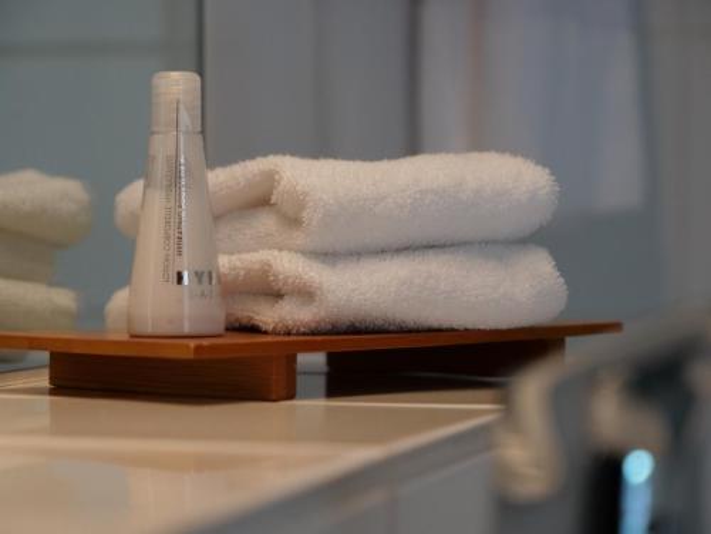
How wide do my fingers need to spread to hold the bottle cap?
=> About 2.1 centimeters
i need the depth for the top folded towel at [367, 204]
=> About 76.1 centimeters
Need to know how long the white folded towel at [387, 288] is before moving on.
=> About 19.4 centimeters
